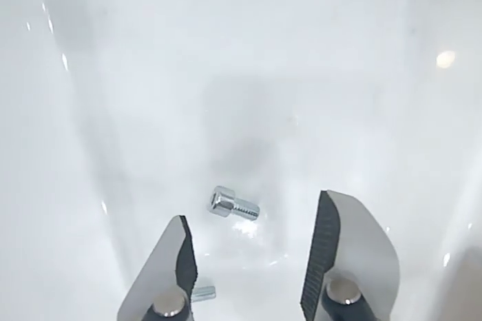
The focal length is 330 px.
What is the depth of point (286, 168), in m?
0.151
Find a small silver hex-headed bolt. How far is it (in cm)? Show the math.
Position in the image: (224, 202)
Endpoints: (210, 196), (258, 215)
Apparent size = sqrt((258 - 210)**2 + (215 - 196)**2) = 52 px
Actual size ~ 2.5 cm
Distance = focal length * actual size / apparent size = 330 * 2.5 / 52 = 15.9 cm
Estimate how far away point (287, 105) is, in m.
0.137
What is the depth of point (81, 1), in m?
0.117
